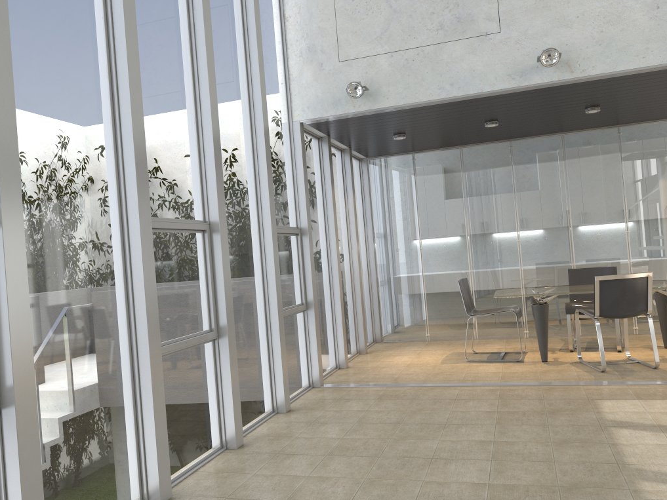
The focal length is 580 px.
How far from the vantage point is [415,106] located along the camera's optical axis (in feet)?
18.3

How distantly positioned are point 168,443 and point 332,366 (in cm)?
325

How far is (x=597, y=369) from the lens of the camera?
5.62 metres

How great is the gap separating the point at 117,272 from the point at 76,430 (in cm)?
85

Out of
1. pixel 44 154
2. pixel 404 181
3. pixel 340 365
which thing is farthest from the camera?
pixel 404 181

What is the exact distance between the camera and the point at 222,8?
15.4ft

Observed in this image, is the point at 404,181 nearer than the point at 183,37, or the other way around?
the point at 183,37

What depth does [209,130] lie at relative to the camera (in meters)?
4.13

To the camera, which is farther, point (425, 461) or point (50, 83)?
point (425, 461)

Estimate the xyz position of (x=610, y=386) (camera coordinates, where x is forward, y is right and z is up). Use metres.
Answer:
(5.01, 2.39, -1.18)

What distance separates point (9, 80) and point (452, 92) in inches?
154

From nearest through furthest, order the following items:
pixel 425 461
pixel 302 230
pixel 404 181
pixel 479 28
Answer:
pixel 425 461, pixel 479 28, pixel 302 230, pixel 404 181

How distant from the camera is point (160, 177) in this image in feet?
12.0

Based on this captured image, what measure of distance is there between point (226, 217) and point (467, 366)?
328cm

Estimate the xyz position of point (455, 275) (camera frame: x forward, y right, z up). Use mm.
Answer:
(8151, 1710, -359)

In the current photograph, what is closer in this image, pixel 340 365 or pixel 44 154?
pixel 44 154

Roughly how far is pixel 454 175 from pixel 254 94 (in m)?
3.94

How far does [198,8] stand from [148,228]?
181cm

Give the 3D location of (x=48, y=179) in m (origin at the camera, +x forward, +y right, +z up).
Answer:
(2.79, -1.36, 0.34)

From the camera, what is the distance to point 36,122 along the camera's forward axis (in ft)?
9.00

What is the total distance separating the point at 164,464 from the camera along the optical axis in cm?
329

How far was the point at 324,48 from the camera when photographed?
578 centimetres

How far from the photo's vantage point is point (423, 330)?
325 inches
